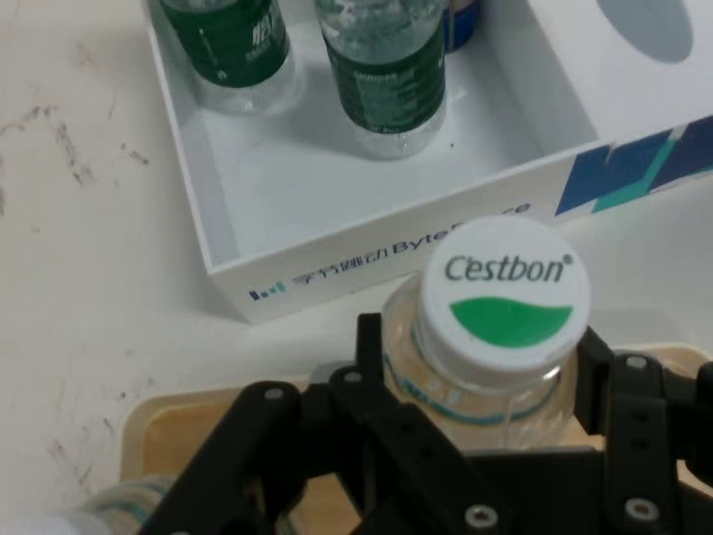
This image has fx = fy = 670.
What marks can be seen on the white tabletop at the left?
The white surface has scattered dark scuffs and scratches.
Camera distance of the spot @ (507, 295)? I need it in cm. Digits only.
14.3
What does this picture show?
A black robotic gripper is around a capped clear bottle over a tan tray, next to a white box with more bottles in it on a scuffed white surface.
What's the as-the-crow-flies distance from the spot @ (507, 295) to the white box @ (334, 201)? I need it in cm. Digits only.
26.1
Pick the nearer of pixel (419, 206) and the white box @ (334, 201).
pixel (419, 206)
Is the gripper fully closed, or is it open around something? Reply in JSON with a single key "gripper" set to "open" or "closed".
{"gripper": "open"}
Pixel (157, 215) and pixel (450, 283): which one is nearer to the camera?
pixel (450, 283)
